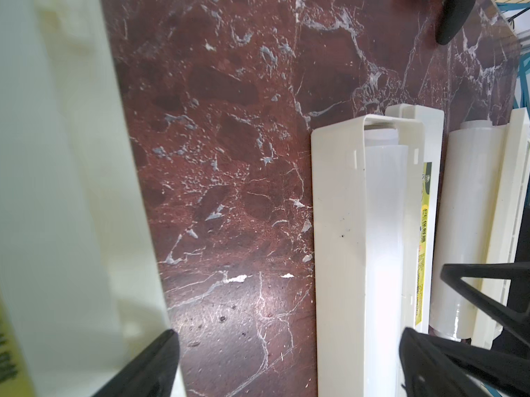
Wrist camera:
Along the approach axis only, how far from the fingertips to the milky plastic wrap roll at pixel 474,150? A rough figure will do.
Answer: 11 inches
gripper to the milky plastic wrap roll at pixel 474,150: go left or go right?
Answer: Right
